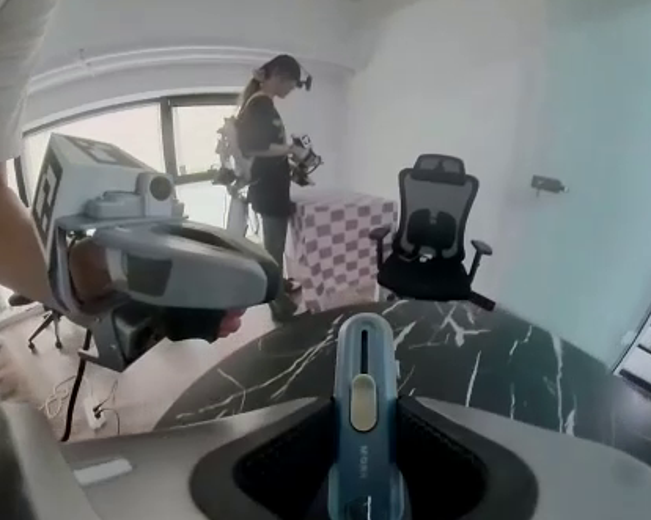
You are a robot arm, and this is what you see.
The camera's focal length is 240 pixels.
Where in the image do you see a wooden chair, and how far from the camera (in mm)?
No wooden chair in this image.
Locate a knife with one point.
(367,420)
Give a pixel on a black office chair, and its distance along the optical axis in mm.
(434,241), 1545 mm
